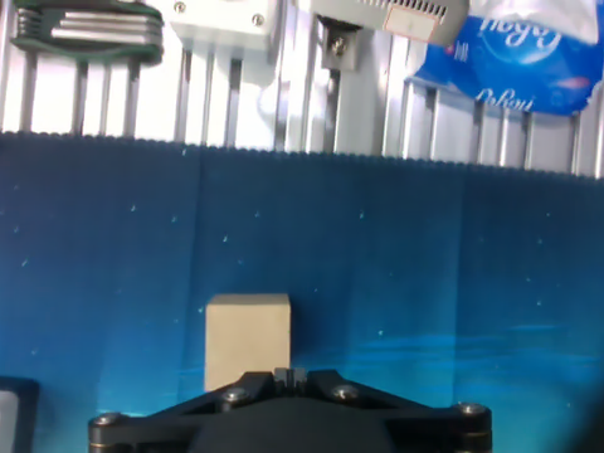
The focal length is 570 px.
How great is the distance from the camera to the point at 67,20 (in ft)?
1.405

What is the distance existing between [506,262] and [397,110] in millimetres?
153

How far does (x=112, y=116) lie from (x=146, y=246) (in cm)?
10.6

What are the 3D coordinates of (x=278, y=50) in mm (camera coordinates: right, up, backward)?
(-19, 141, -455)

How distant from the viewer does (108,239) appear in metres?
0.450

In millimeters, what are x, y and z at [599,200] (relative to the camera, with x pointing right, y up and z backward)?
(244, 21, -470)

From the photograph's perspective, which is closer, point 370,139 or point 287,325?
point 287,325

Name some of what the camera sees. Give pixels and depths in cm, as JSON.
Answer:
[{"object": "block", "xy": [249, 339], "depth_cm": 39.8}]

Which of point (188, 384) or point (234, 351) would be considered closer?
point (234, 351)

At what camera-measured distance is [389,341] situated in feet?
1.514

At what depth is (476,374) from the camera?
46.5 centimetres

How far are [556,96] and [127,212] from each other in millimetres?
343

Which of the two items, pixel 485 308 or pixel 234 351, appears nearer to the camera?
pixel 234 351

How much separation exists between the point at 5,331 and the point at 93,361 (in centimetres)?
7.2

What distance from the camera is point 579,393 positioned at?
0.470 meters

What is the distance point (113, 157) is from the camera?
449 millimetres

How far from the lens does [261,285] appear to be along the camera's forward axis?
1.498ft

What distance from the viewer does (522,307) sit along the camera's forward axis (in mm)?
467
